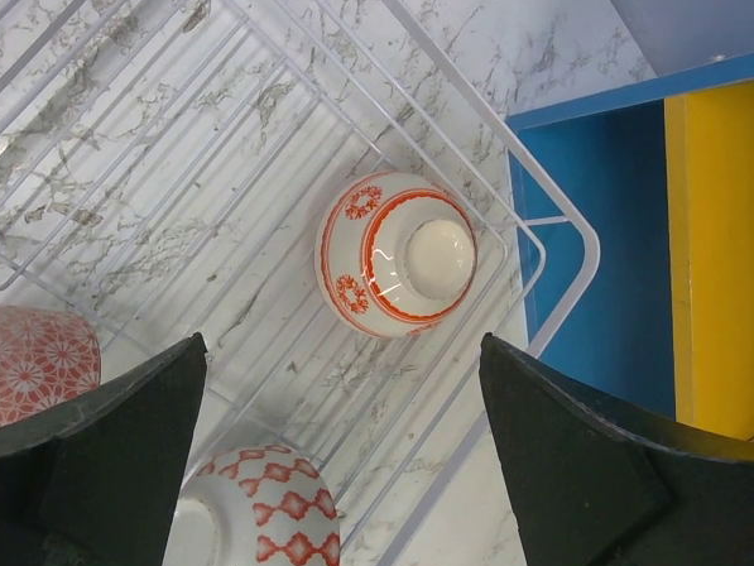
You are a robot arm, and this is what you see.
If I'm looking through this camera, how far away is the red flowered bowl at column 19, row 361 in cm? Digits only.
19.4

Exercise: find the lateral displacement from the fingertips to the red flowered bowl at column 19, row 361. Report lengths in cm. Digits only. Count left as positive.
12.8

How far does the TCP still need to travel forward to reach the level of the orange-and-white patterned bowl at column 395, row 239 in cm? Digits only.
12.1

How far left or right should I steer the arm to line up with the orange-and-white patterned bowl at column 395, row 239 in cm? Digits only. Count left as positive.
-3.0

